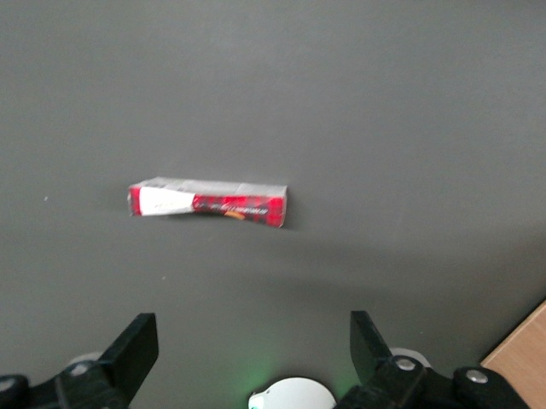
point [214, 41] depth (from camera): 19.2 inches
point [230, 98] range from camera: 20.0 inches
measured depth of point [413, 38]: 18.6 inches
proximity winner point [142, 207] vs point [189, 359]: point [142, 207]
